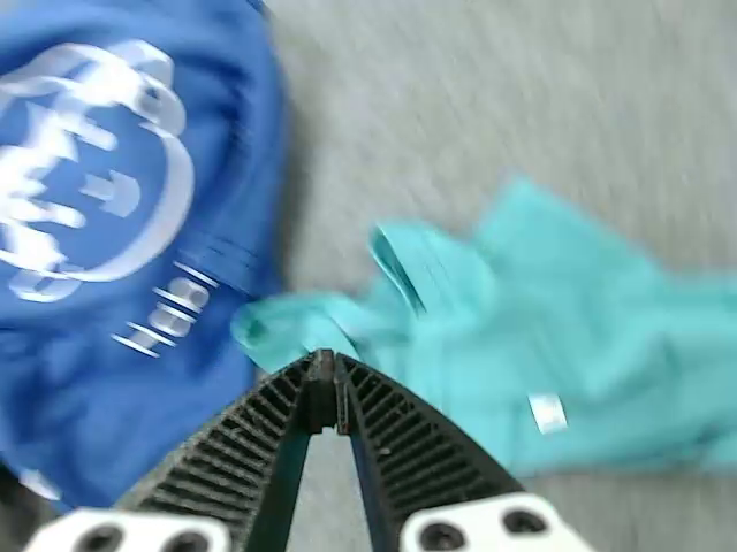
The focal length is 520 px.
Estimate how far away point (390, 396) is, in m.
0.11
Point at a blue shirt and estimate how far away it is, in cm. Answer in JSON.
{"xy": [69, 380], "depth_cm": 26.0}
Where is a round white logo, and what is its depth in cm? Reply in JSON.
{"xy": [86, 173], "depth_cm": 24.4}
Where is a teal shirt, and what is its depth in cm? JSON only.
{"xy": [599, 311], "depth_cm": 27.9}
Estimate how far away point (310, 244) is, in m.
0.28
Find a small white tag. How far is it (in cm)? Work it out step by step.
Location: (548, 412)
Endpoints: (542, 394), (554, 431)
Span in the image = √((554 − 542)² + (431 − 394)²) = 39 px
Physical span ≈ 2.0 cm
Distance = focal length × physical span ÷ span in the image = 520 × 2.0 ÷ 39 = 26.7 cm
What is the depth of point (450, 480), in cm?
8.7
